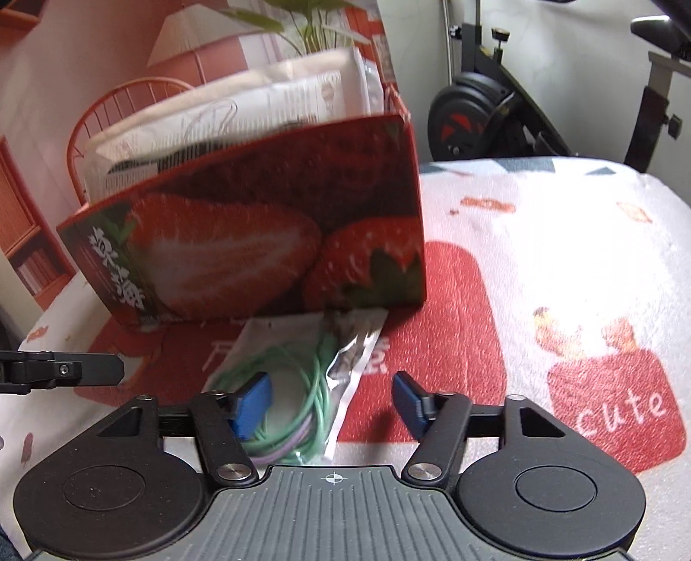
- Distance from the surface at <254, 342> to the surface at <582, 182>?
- 17.0 inches
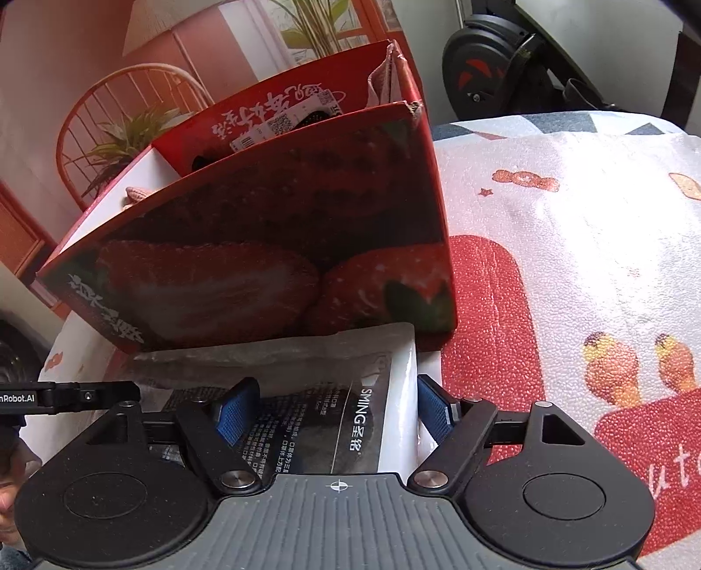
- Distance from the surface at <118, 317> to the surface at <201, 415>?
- 7.6 inches
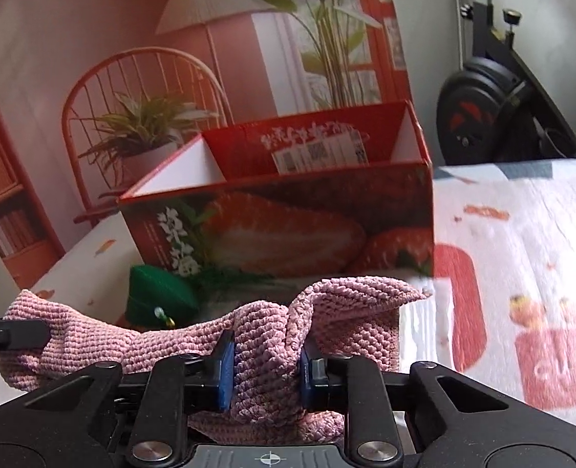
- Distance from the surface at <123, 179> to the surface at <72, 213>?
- 6.7 inches
